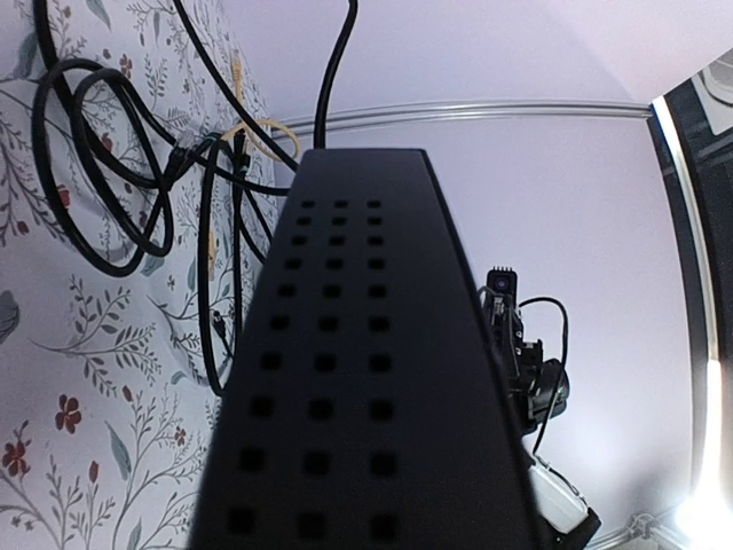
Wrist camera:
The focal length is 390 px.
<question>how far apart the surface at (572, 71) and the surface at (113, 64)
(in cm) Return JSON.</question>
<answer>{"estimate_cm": 78.1}</answer>
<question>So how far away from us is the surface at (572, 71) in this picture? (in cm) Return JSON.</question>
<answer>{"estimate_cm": 63.8}</answer>
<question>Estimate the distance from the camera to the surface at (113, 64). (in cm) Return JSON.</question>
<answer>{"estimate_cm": 17.8}</answer>
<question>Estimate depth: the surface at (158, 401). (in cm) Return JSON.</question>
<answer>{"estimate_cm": 20.0}</answer>
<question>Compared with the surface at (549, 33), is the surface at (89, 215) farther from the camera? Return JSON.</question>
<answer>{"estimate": false}</answer>
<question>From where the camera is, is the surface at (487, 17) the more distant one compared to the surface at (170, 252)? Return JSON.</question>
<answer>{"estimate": true}</answer>
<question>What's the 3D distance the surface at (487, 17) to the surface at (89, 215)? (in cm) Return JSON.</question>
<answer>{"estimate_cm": 58.8}</answer>
